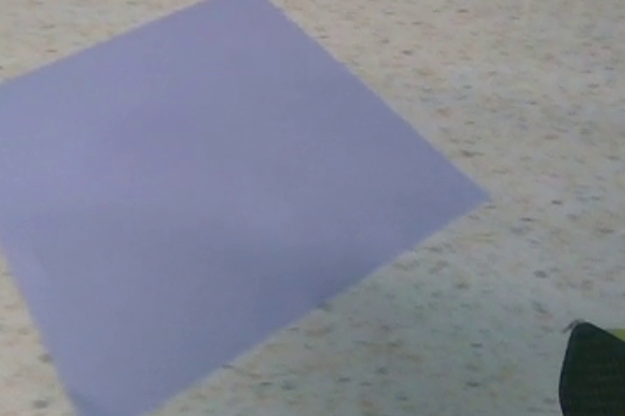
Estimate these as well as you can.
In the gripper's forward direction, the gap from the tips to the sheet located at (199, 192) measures 199 millimeters.
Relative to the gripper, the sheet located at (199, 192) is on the left.
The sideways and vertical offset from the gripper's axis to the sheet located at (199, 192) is 15 millimeters to the left and 101 millimeters down.
